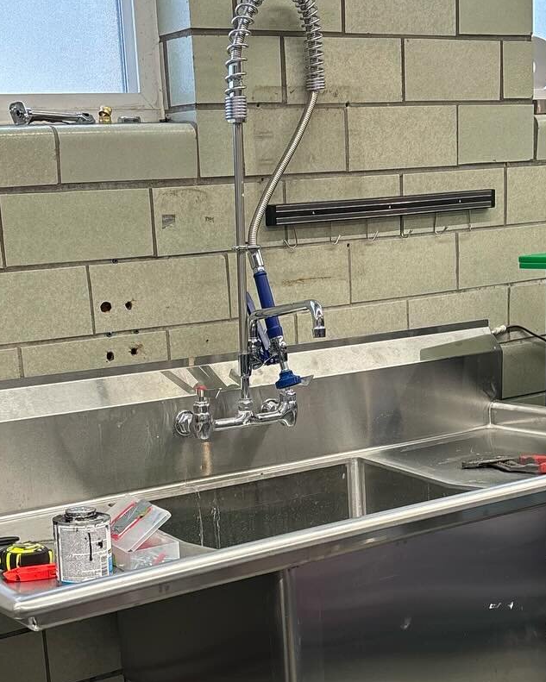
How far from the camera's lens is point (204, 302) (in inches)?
92.1

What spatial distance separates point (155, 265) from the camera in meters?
2.27

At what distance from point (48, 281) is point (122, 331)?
0.17 metres

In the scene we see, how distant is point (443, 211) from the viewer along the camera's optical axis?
104 inches

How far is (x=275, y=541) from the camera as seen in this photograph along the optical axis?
5.00 feet

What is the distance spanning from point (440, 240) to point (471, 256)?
11 cm

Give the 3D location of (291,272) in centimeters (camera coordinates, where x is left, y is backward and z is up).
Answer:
(-4, -243, 14)

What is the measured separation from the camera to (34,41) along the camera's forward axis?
2.34 m

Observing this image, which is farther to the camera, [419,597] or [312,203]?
[312,203]

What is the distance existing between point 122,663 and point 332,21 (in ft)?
4.45

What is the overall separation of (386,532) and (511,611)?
0.40m

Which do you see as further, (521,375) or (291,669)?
(521,375)

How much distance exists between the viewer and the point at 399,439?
2493 millimetres

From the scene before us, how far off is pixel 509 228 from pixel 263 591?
1.43 m

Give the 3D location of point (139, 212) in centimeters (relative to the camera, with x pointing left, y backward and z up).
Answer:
(25, -225, 24)

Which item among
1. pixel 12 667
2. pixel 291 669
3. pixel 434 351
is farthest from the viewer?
pixel 434 351

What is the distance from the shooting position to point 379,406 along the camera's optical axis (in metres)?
2.45

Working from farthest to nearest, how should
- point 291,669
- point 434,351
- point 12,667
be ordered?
point 434,351, point 12,667, point 291,669

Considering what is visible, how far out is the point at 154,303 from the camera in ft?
7.46

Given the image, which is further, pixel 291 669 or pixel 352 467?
pixel 352 467

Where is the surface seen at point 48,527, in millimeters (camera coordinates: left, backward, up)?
(375, -1920, -311)

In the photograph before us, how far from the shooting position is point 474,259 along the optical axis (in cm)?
273

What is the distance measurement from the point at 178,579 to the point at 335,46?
4.61 feet
